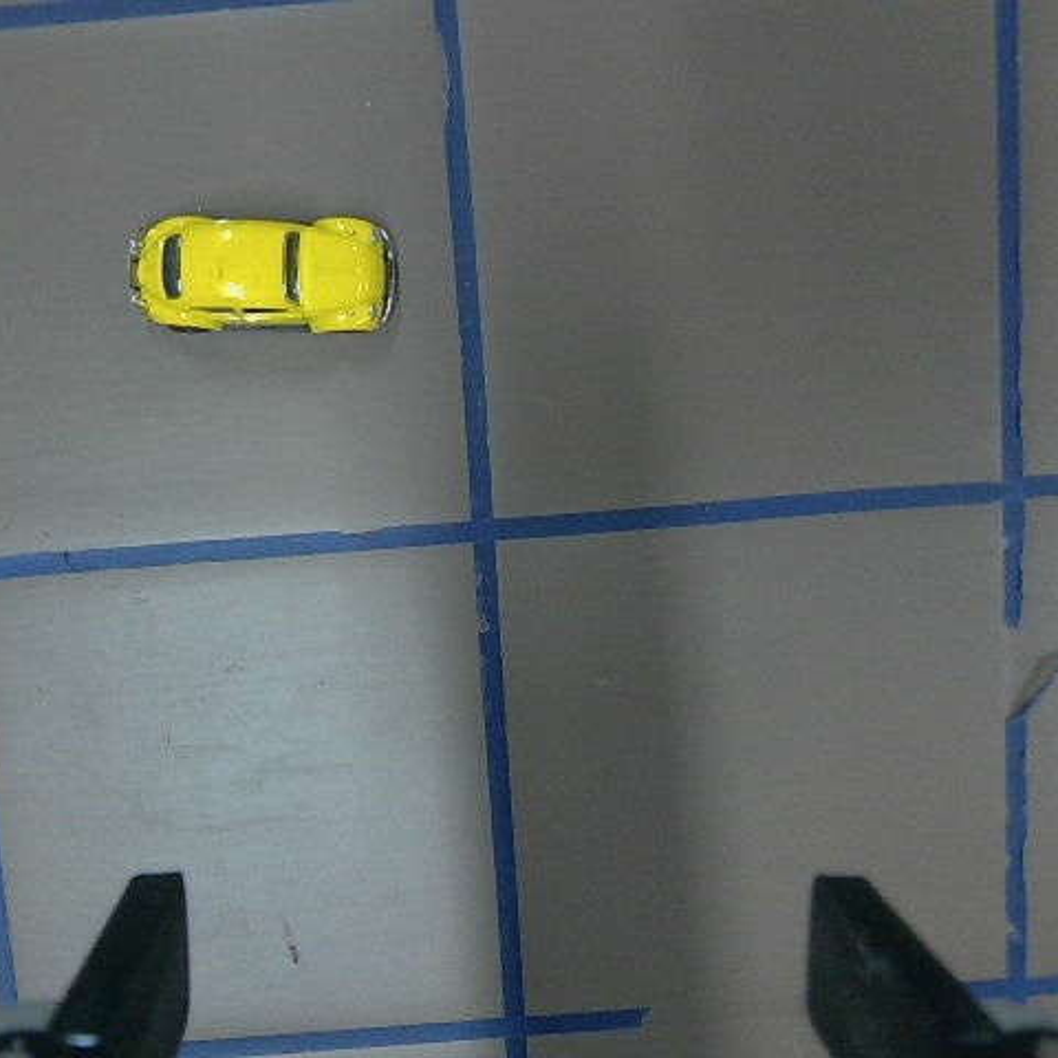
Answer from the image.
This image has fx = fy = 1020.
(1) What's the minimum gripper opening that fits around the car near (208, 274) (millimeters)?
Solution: 44
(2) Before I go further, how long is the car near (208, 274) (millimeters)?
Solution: 115
